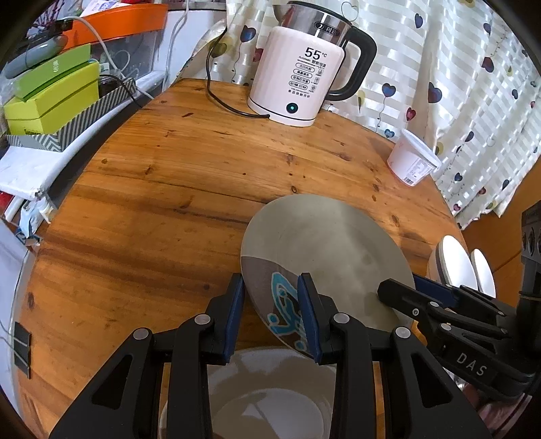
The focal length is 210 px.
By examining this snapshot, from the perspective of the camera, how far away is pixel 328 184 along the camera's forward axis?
276mm

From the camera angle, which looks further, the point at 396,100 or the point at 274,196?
the point at 396,100

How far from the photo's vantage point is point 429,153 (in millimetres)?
331

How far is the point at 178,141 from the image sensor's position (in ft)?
0.801

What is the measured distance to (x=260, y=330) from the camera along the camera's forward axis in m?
0.149

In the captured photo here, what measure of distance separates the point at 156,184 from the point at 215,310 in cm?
16.8

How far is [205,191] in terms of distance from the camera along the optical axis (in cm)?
20.9

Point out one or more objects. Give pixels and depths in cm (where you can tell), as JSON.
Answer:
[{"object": "round wooden table", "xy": [169, 189], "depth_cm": 19.8}, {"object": "grey plate", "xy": [324, 256], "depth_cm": 15.4}, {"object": "pale bowl", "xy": [270, 395]}]

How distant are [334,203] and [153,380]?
0.180 meters

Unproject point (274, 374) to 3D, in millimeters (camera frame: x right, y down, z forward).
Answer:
(4, 102, 116)

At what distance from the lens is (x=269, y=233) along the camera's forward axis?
5.66 inches

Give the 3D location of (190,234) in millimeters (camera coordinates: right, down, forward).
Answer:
(-71, 7, 178)

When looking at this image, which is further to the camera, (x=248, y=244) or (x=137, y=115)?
(x=137, y=115)

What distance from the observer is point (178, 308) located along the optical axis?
140 mm

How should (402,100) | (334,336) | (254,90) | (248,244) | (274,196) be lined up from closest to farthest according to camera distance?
(334,336), (248,244), (274,196), (254,90), (402,100)

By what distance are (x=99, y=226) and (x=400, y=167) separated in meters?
0.499

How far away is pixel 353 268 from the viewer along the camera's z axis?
0.154m

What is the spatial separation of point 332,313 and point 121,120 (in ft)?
1.603
